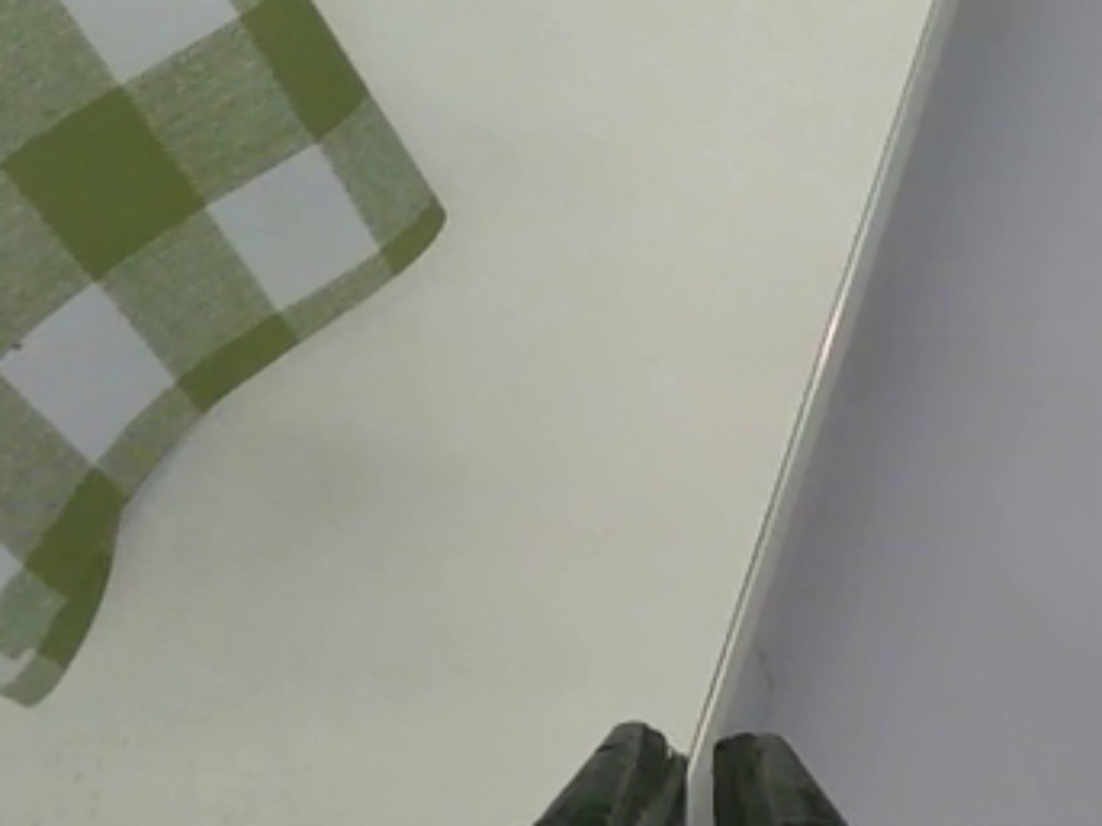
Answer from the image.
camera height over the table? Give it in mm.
262 mm
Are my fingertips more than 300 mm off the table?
no
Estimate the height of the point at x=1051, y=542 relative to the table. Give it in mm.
68 mm
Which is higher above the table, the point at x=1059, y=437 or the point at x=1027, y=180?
the point at x=1059, y=437
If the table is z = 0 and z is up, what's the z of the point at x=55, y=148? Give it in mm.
0 mm
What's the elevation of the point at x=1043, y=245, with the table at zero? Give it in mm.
31 mm
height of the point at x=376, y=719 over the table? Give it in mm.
0 mm
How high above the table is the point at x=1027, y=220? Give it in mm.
23 mm
